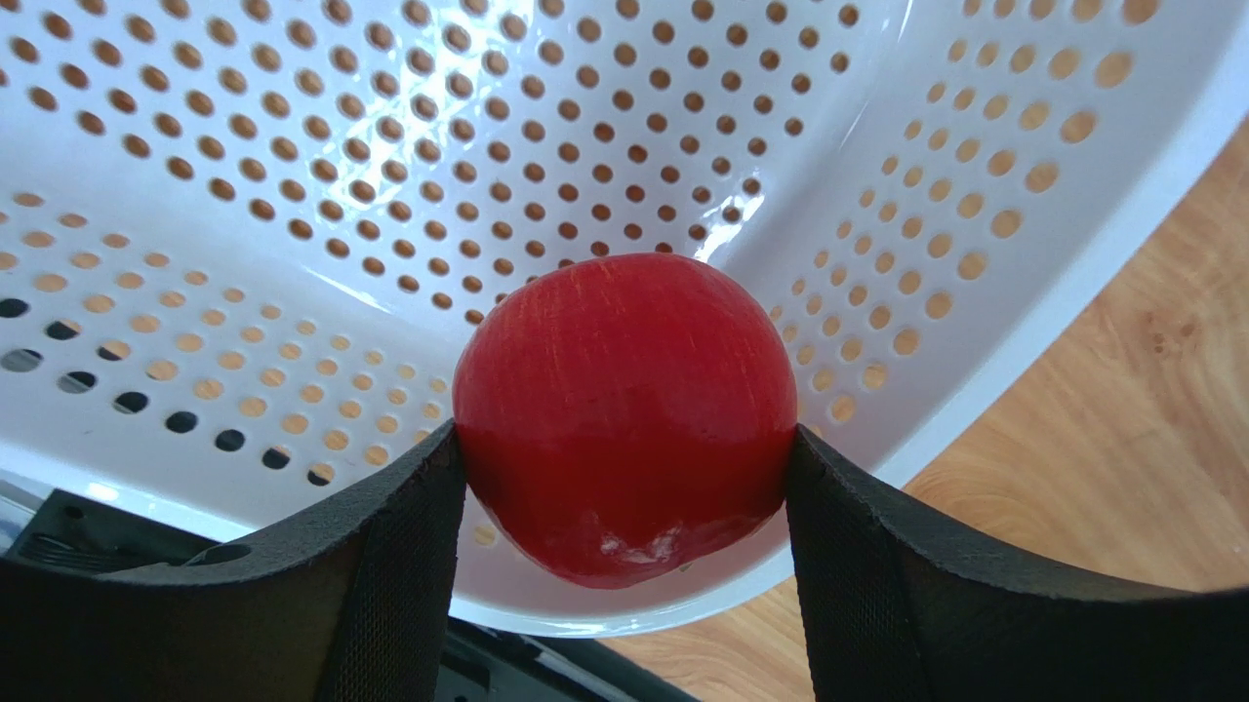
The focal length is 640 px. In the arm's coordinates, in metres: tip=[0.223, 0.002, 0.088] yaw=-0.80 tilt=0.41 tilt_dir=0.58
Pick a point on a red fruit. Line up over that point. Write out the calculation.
Red fruit: at (626, 417)
Going straight down, the gripper lands at: (630, 437)
Error right in the picture ≈ -0.003 m
Error up in the picture ≈ 0.021 m
Picture right, in the arm's axes = (cos(yaw), sin(yaw)) = (cos(-0.80), sin(-0.80)) = (0.697, -0.717)
Picture up, in the arm's axes = (-sin(yaw), cos(yaw)) = (0.717, 0.697)
Move = error right × picture right + error up × picture up = -0.003 × (0.697, -0.717) + 0.021 × (0.717, 0.697) = (0.013, 0.017) m
New position = tip + move = (0.223, 0.002) + (0.013, 0.017) = (0.236, 0.019) m
Length of the move = √(0.013² + 0.017²) = 0.021 m
Lined up to begin with (within 0.02 m)? 0.021 ≥ 0.02, so no
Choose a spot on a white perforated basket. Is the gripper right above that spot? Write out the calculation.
White perforated basket: at (440, 147)
Going straight down, the gripper lands at: (630, 437)
Error right in the picture ≈ -0.052 m
Error up in the picture ≈ 0.054 m
Picture right, in the arm's axes = (cos(yaw), sin(yaw)) = (cos(-0.80), sin(-0.80)) = (0.697, -0.717)
Picture up, in the arm's axes = (-sin(yaw), cos(yaw)) = (0.717, 0.697)
Move = error right × picture right + error up × picture up = -0.052 × (0.697, -0.717) + 0.054 × (0.717, 0.697) = (0.002, 0.075) m
New position = tip + move = (0.223, 0.002) + (0.002, 0.075) = (0.225, 0.077) m
Length of the move = √(0.002² + 0.075²) = 0.075 m
Lined up (within 0.02 m)? 0.075 ≥ 0.02, so no
